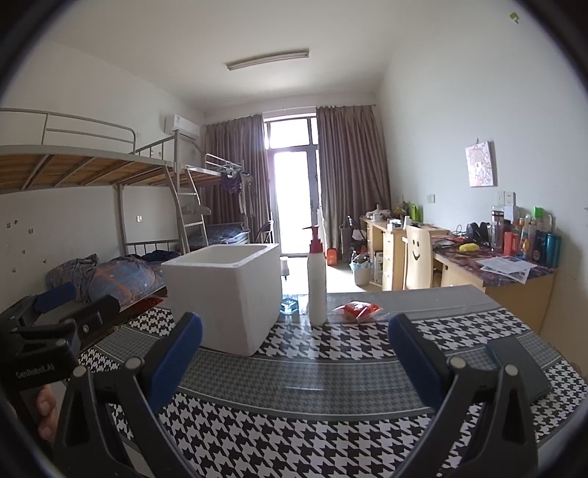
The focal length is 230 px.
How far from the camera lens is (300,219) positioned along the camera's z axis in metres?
4.019

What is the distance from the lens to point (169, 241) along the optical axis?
2015 millimetres

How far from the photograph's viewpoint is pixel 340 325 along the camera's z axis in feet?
1.384

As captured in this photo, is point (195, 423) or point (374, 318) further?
point (374, 318)

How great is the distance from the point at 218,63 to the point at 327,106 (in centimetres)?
204.2

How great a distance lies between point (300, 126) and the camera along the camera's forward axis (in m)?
3.704

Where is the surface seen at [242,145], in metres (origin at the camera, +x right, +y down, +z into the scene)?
(-0.947, -1.923, 3.724)

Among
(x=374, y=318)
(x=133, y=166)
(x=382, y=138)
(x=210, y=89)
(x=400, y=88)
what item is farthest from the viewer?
(x=382, y=138)

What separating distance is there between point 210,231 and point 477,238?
359.2 centimetres

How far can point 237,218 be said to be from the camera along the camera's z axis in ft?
13.040

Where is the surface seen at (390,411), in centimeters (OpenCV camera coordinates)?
(11.4, 19.2, 20.0)

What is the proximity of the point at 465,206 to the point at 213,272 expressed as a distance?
1782mm

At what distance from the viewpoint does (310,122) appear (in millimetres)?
3639

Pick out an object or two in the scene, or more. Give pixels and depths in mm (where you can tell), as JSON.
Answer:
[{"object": "small glass jar", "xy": [289, 307]}, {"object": "houndstooth tablecloth", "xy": [312, 434], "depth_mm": 185}, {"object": "dark flat case", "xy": [528, 364]}, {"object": "white foam box", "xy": [224, 294], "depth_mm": 316}, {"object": "soft red packet", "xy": [360, 309], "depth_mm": 435}]

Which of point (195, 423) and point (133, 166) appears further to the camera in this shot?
point (133, 166)

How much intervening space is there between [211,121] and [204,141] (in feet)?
1.412

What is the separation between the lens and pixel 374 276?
2.530 metres

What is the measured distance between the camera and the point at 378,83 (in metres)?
2.866
